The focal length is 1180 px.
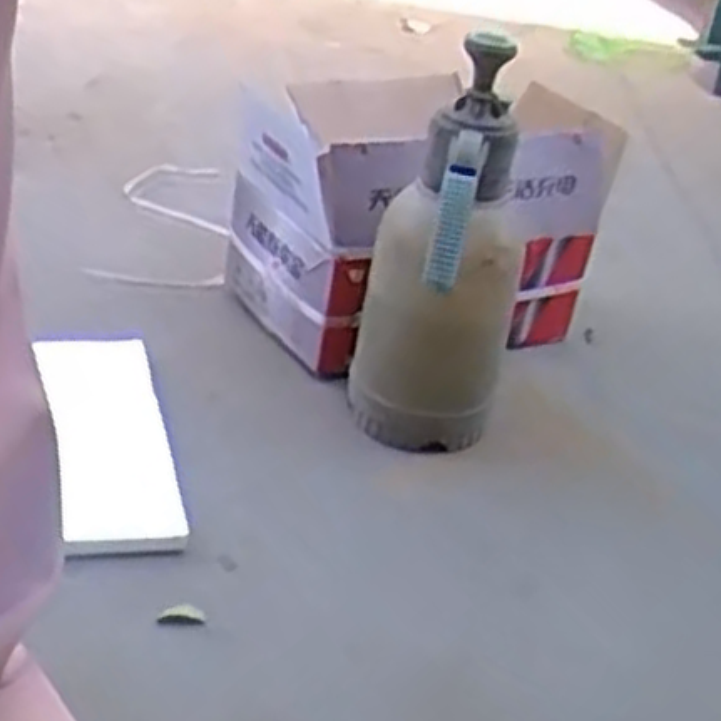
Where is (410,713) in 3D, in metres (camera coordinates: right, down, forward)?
(0.032, 0.227, 0.759)

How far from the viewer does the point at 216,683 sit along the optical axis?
757mm

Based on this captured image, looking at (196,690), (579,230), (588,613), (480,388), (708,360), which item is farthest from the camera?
(708,360)

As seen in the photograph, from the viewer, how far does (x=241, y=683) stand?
761 mm

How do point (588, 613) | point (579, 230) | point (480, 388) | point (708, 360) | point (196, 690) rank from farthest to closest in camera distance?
point (708, 360)
point (579, 230)
point (480, 388)
point (588, 613)
point (196, 690)

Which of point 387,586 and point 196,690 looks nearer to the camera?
point 196,690

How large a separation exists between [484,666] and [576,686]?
0.062 metres

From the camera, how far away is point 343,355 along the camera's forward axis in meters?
1.082

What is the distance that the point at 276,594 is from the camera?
2.785 ft

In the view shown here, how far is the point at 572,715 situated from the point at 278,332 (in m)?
0.507

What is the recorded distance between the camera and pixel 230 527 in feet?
2.981

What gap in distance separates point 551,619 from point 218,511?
0.270m

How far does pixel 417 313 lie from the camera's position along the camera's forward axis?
38.94 inches

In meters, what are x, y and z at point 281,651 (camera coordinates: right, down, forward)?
(-0.053, 0.197, 0.797)

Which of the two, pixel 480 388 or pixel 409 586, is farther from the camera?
pixel 480 388

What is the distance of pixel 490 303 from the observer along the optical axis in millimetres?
979

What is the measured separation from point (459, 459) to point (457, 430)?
0.137ft

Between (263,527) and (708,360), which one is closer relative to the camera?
(263,527)

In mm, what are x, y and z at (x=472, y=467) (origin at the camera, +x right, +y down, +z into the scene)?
(97, 93, 1029)

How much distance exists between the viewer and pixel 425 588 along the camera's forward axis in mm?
871

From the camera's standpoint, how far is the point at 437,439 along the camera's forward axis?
1.025m

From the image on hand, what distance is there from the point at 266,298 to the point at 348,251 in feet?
0.453

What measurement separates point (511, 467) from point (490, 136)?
0.936 feet
